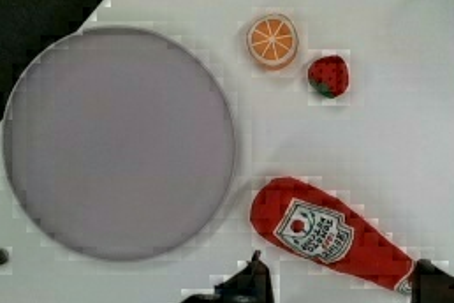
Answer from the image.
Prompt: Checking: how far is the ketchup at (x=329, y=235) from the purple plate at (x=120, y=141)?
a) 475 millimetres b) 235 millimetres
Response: b) 235 millimetres

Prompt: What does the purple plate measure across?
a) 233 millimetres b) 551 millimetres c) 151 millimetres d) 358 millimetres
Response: a) 233 millimetres

